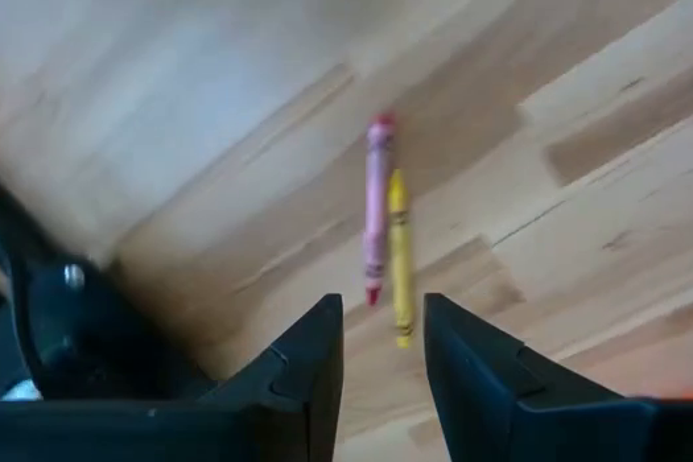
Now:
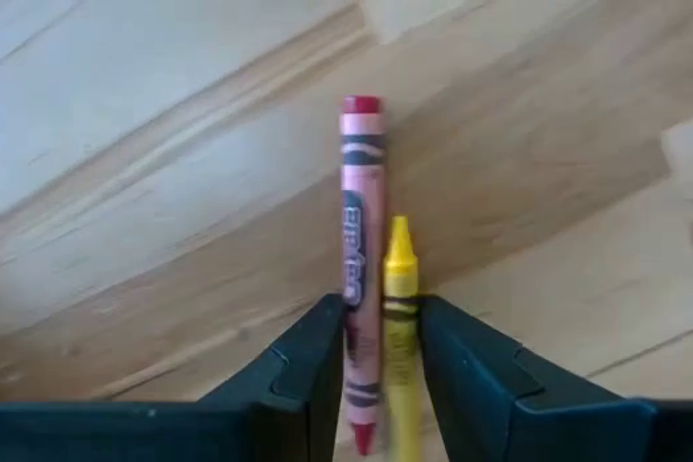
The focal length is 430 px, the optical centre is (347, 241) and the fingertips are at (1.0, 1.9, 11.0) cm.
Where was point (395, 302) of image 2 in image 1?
[394, 216]
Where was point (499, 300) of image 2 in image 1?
[443, 208]
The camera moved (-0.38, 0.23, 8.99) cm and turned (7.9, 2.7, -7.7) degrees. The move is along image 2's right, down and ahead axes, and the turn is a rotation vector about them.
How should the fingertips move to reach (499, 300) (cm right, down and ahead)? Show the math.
In image 1: (443, 208)
Lens distortion: small
Without the rotation = (443, 208) rotated by (-7.9, -2.7, 7.7) degrees = (422, 279)
Disparity in x = 422 - 499 = -77 px
Pixels from centre = 422 - 347 = 75 px
Depth = (focal length * move right - pixels from centre * move ahead) / disparity = (430 * (-0.38) - 75 * 8.99) / (-77) = (-163.4 - 674.25) / (-77) = -837.65 / (-77) = 10.9 cm
Right of the camera = (x - centre x) * depth / focal length = (499 - 347) * 10.9 / 430 = 3.9 cm
Down from the camera = (y - centre y) * depth / focal length = (300 - 241) * 10.9 / 430 = 1.5 cm
Offset = (right, down, depth) - fingertips = (3.9, 1.5, 10.9) - (1.0, 1.9, 11.0) = (2.9, -0.4, -0.1) cm
If I closed now, would that point be between the fingertips? maybe
